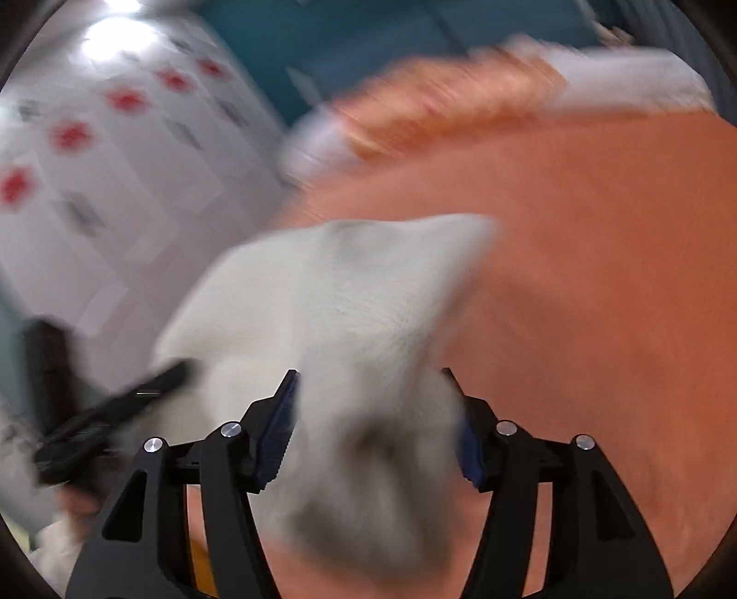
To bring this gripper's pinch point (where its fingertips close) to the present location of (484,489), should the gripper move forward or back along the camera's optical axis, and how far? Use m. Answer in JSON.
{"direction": "back", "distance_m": 0.070}

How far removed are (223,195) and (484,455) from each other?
1.73 metres

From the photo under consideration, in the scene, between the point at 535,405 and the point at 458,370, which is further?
the point at 458,370

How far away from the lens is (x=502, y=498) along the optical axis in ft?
0.15

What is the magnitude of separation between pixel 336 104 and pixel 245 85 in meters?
1.41

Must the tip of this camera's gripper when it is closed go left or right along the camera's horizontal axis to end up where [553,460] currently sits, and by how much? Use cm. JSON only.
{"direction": "right", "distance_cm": 5.3}

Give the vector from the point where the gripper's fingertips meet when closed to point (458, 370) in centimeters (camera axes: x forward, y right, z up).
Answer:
(13.5, 8.8, -3.4)

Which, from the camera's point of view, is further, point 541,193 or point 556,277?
point 541,193

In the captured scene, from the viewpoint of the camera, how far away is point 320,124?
883 millimetres

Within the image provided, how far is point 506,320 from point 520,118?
667mm

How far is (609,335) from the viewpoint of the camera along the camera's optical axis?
0.630 feet

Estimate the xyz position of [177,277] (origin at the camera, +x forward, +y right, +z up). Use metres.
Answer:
(1.138, -0.907, 0.105)

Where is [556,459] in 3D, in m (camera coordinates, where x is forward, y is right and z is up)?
(0.060, 0.055, -0.047)

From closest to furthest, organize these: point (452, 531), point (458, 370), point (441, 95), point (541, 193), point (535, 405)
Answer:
point (452, 531) < point (535, 405) < point (458, 370) < point (541, 193) < point (441, 95)

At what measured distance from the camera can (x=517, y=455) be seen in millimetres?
60

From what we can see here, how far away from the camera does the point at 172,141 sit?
110.9cm

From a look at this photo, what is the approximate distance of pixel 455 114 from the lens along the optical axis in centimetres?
66.2

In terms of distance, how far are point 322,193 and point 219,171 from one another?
94.5 cm

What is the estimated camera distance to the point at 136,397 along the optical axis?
0.392 ft

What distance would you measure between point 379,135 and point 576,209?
0.70 meters

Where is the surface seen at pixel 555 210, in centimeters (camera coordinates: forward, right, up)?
(33.1, 27.1, 12.7)

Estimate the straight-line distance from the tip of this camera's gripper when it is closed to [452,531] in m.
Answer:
0.16

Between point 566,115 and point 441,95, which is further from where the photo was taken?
point 441,95

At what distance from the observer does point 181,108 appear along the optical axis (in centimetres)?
113.3

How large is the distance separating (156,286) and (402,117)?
1.22 meters

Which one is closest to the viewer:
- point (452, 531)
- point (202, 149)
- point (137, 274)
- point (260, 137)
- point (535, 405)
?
point (452, 531)

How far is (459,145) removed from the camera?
659 mm
